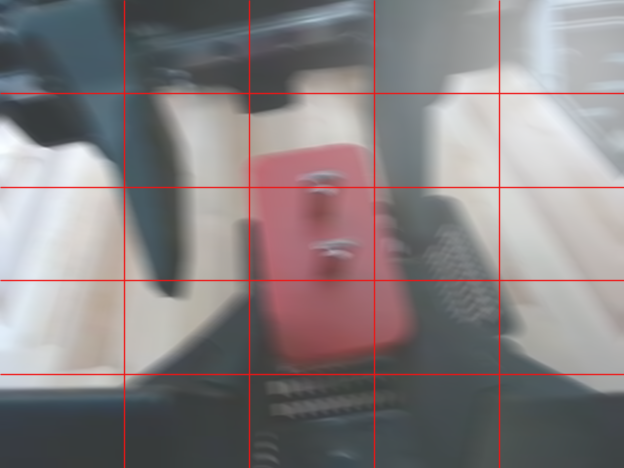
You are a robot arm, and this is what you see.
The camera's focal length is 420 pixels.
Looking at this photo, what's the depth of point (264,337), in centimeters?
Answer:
8.3 centimeters.
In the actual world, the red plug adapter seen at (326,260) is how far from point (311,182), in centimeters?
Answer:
1.7 centimeters.
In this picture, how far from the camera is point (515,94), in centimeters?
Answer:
51.7 centimeters.
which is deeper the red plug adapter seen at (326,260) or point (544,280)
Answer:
Point (544,280).
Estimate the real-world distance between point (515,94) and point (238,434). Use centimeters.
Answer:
55.6 centimeters.
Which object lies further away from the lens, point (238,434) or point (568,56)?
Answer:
Point (568,56).
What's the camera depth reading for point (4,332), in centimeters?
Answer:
31.4 centimeters.
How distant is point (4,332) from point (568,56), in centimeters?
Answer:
74.0 centimeters.
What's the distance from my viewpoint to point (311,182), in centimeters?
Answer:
8.7 centimeters.
